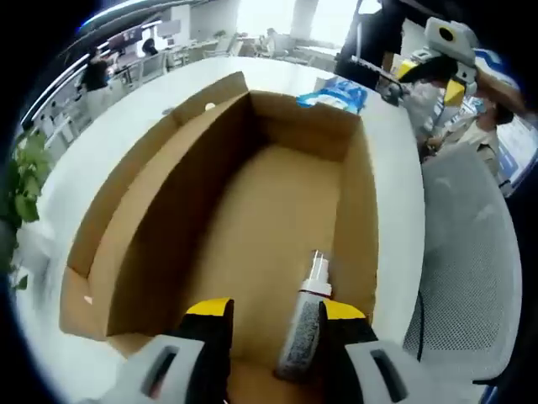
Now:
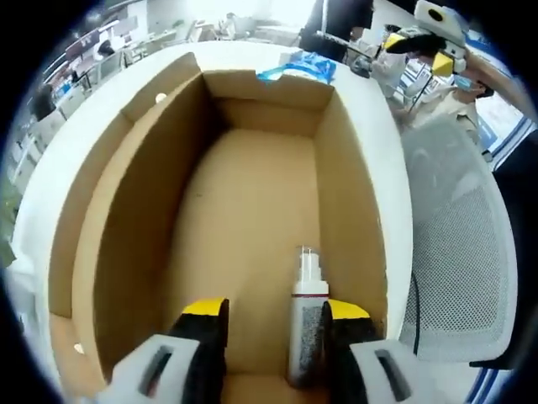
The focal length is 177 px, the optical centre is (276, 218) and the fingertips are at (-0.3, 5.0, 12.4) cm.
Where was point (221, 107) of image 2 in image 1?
[261, 123]
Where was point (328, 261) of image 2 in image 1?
[334, 268]
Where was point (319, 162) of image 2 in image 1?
[342, 184]
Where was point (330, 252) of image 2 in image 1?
[337, 261]
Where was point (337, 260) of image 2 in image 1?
[342, 267]
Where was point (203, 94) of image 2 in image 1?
[248, 111]
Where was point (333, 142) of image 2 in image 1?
[353, 167]
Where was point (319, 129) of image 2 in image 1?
[345, 154]
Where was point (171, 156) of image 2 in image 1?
[215, 161]
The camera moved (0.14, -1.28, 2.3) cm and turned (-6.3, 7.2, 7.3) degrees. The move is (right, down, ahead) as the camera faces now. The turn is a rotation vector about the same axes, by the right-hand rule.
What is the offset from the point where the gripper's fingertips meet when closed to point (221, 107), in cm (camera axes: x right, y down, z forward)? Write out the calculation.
Same point in image 1: (261, 123)
Lens distortion: too large to triangulate
Depth ≈ 17.8 cm
Right of the camera ≈ -6.8 cm
Down from the camera ≈ -13.7 cm
From the fingertips = (right, down, depth) - fingertips = (-6.8, -13.7, 17.8) - (-0.3, 5.0, 12.4) = (-6.5, -18.7, 5.4) cm
If I closed now, would that point be between the fingertips? no
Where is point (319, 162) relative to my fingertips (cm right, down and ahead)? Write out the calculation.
Same point in image 1: (342, 184)
Lens distortion: small
With the camera's turn undone = (342, 184) rotated by (6.3, -7.2, -7.3) degrees = (313, 158)
Shift in x = 313 - 319 = -6 px, too small to triangulate
Depth ≈ 19.2 cm
Right of the camera ≈ 4.9 cm
Down from the camera ≈ -6.4 cm
From the fingertips = (right, down, depth) - fingertips = (4.9, -6.4, 19.2) - (-0.3, 5.0, 12.4) = (5.2, -11.4, 6.8) cm
If I closed now, would that point be between the fingertips? no
